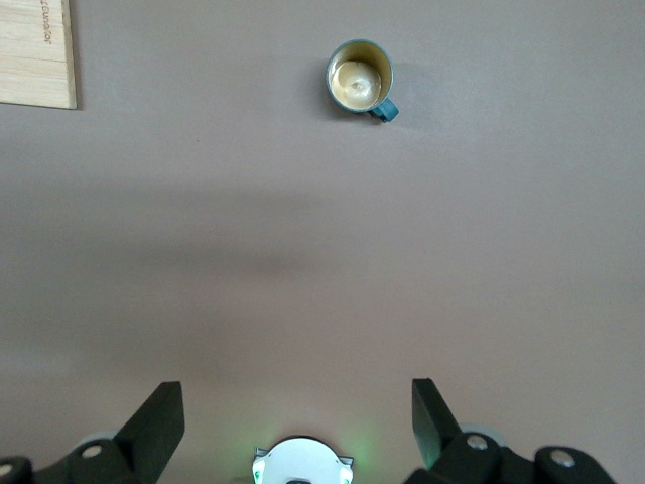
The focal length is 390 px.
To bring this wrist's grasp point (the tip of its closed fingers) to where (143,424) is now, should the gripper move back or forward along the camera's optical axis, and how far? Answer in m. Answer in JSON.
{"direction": "back", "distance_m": 0.046}

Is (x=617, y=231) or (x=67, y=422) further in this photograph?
(x=67, y=422)

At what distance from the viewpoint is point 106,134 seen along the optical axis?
0.592 meters

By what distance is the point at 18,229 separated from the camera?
63.5 cm

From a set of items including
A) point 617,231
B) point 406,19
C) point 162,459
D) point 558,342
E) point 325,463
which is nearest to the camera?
point 162,459

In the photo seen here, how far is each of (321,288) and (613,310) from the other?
1.566 feet

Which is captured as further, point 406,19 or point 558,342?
point 558,342

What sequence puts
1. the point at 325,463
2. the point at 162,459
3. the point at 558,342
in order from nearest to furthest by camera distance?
the point at 162,459, the point at 558,342, the point at 325,463

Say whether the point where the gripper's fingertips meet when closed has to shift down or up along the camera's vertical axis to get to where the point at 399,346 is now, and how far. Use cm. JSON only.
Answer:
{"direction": "down", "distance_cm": 11.5}

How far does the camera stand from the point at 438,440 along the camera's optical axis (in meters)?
0.114

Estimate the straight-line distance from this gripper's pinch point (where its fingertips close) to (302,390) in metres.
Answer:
0.567

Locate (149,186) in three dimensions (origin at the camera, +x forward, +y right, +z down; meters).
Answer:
(0.609, -0.275, -0.090)

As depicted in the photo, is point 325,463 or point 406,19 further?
point 325,463

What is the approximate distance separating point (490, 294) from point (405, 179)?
0.774 ft

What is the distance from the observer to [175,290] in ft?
2.142

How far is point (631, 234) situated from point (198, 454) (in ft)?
2.758

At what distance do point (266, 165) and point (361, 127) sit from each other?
0.153 metres

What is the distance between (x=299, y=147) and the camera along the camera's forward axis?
58.6cm

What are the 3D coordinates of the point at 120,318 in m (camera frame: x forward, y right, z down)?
(0.670, -0.354, 0.129)

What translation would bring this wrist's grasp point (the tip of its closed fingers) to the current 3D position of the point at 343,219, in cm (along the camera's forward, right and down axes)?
(44.8, 3.9, -9.8)

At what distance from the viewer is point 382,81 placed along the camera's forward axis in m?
0.544

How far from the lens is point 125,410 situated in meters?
0.719

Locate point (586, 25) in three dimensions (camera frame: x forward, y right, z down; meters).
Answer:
(0.528, 0.357, -0.298)

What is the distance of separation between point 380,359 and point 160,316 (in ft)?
1.262

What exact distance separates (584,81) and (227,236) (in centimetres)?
57.2

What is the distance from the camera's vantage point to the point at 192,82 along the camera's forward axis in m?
0.568

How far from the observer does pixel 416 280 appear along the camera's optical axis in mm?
632
